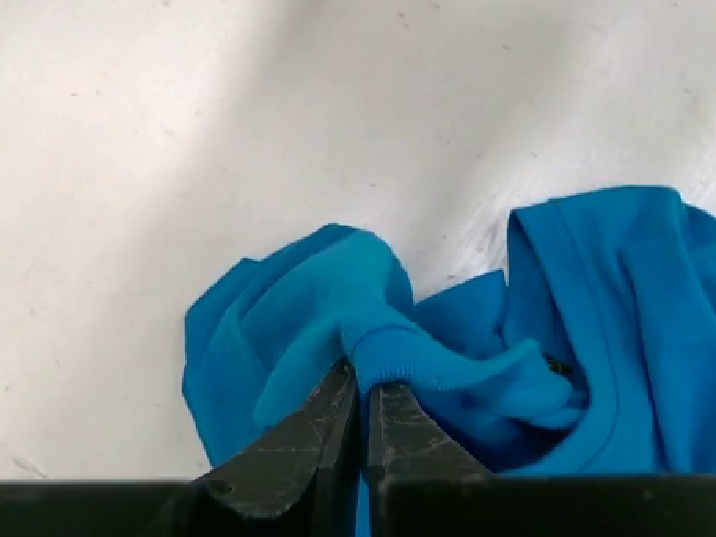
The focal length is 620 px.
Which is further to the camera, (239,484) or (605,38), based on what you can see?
(605,38)

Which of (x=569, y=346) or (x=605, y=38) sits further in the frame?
(x=605, y=38)

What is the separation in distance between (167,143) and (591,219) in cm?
23.2

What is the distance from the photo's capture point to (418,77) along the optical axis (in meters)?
0.332

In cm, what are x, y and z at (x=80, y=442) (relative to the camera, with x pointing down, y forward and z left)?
(9.5, 33.7, 15.1)

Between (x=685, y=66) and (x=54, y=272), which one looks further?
(x=54, y=272)

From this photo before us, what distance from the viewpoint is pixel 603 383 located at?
9.13 inches

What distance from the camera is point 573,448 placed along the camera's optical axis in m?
0.216

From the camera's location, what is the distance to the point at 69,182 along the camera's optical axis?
0.363m

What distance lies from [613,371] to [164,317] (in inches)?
9.09

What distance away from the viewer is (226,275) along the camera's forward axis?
324 mm

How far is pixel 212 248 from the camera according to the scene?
339mm

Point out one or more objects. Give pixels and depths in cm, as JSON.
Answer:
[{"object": "cloth", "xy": [399, 361], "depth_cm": 13.6}]

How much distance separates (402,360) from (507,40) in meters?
0.244

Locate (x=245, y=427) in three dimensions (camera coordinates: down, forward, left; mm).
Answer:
(68, 262, 48)

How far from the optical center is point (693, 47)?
1.003 feet

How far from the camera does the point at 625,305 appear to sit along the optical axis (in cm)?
25.0

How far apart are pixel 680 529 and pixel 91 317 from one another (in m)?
0.357
